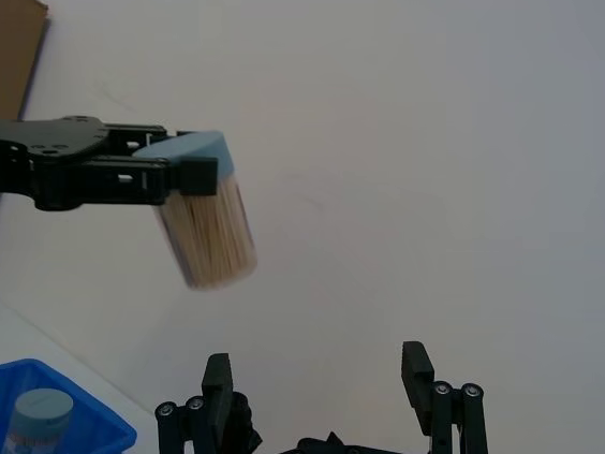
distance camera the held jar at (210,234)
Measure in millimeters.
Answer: 230 millimetres
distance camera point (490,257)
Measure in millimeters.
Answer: 410 millimetres
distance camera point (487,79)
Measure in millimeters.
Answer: 423 millimetres
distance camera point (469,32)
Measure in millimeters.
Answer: 432 millimetres
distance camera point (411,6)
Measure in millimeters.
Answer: 459 millimetres
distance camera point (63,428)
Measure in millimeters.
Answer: 406 millimetres
